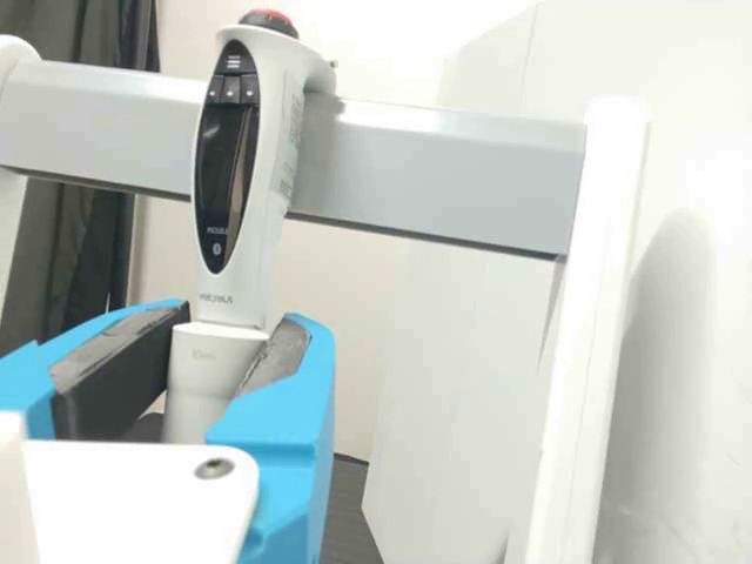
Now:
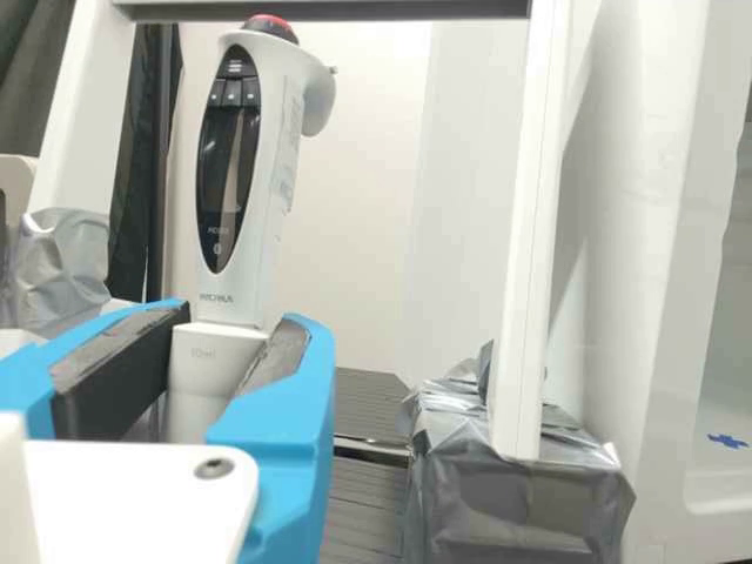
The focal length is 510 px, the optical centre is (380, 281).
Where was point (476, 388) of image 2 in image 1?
out of view
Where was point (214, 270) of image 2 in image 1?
moved
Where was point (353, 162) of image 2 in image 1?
hidden
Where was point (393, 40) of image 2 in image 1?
[391, 67]
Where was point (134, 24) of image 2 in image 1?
[21, 180]
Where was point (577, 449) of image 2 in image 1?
out of view
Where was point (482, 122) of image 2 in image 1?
[481, 287]
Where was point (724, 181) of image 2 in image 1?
out of view
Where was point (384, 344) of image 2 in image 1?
[361, 397]
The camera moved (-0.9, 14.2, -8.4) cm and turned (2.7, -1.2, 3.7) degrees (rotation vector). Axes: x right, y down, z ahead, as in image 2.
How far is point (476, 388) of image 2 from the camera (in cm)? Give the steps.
Match in image 1: out of view, so can't triangulate
Depth ≈ 31.1 cm
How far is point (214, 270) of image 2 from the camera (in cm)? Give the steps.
Match in image 1: it moved, so can't triangulate
Depth ≈ 12.9 cm
